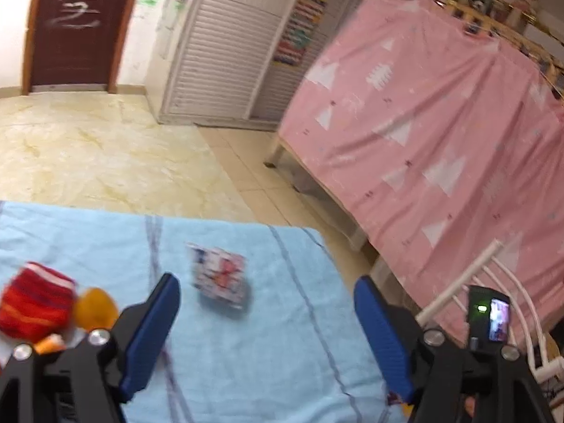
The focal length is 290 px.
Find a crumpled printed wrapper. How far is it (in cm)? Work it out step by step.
Position in the image: (220, 282)
Edge pixels: (217, 248), (221, 302)
Apparent size = √((221 − 217)² + (302 − 248)²) = 54 px
True size ≈ 5.5 cm
Depth = focal length × true size ÷ apparent size = 290 × 5.5 ÷ 54 = 29.5 cm
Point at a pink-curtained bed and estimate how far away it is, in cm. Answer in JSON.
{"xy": [441, 120], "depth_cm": 122.6}
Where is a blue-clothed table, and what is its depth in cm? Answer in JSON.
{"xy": [262, 406], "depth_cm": 21.4}
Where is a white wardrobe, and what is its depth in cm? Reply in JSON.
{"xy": [242, 21], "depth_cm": 175.7}
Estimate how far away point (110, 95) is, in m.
2.116
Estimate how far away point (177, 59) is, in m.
1.746
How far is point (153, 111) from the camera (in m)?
2.096
